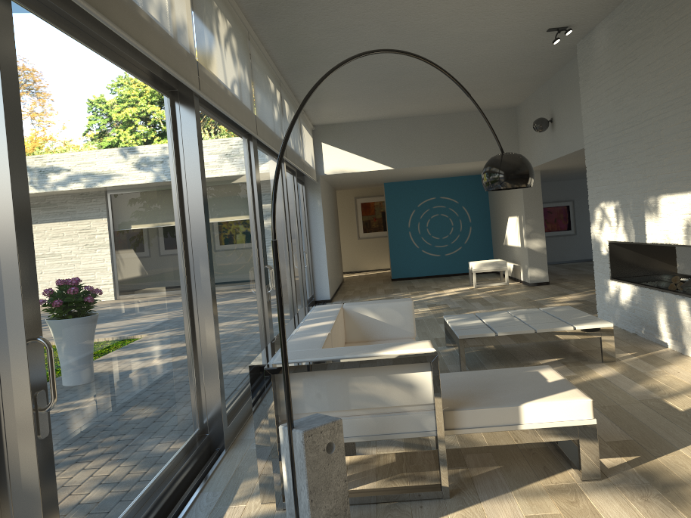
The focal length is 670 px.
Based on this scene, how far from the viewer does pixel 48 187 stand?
231 centimetres

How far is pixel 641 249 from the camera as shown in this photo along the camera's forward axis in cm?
689

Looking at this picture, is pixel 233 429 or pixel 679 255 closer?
pixel 233 429

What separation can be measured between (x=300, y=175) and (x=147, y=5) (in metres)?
7.86

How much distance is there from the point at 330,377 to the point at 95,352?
1023mm

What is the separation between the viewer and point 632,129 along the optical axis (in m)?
5.97

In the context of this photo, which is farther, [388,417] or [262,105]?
[262,105]

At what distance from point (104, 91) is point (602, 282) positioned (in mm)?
5803

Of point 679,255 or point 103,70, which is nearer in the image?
point 103,70

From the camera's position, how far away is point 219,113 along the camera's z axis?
183 inches

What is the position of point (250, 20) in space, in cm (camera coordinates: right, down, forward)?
(-80, -201, 562)

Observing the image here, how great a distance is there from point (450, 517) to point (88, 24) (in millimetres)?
2474

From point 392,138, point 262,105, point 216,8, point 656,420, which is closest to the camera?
point 656,420

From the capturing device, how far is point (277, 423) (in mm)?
3049

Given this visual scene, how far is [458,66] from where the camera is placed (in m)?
7.90

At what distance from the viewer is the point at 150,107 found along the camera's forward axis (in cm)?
348

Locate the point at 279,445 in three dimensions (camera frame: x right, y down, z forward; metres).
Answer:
(-0.30, 0.84, 3.04)

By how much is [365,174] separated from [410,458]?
29.3 feet

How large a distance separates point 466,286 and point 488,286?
0.45m

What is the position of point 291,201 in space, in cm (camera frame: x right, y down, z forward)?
(-73, -78, 905)

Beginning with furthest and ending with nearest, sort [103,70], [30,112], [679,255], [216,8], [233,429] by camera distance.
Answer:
[679,255], [216,8], [233,429], [103,70], [30,112]

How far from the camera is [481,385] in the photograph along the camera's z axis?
3.44 m

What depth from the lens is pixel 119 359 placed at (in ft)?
9.27
